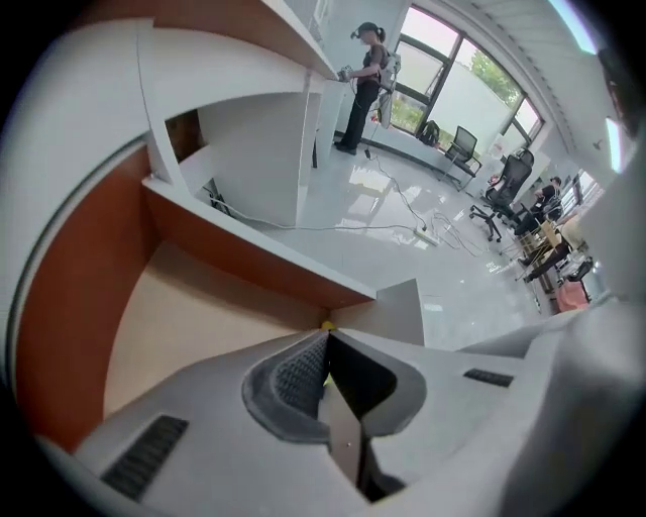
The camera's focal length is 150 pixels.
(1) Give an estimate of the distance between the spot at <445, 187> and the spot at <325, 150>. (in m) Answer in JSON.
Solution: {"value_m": 2.03}
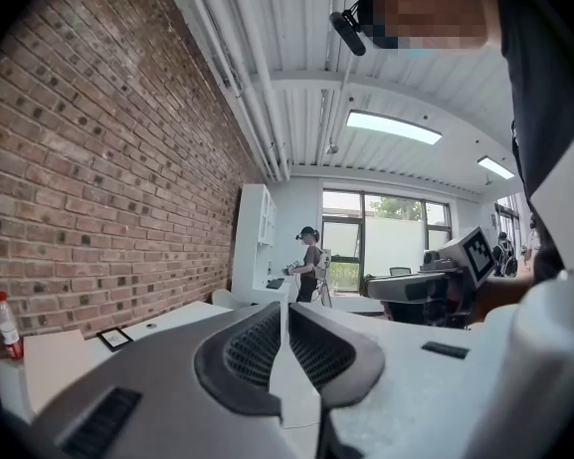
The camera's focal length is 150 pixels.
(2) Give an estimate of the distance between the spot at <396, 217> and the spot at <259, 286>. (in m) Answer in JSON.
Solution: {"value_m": 3.21}
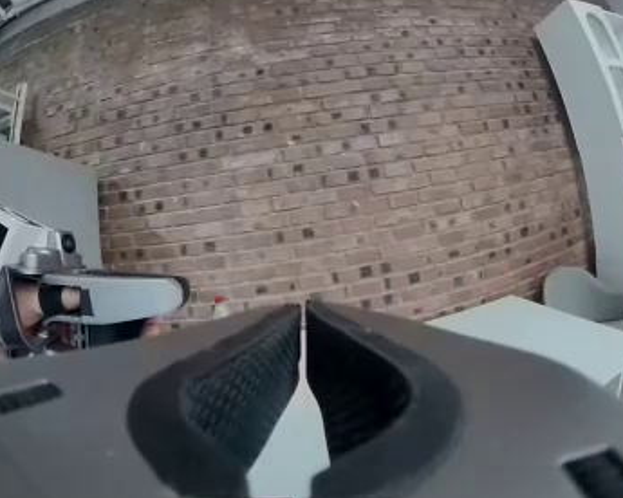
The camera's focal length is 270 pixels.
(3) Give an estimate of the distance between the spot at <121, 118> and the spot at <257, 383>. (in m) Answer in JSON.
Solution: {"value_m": 1.26}
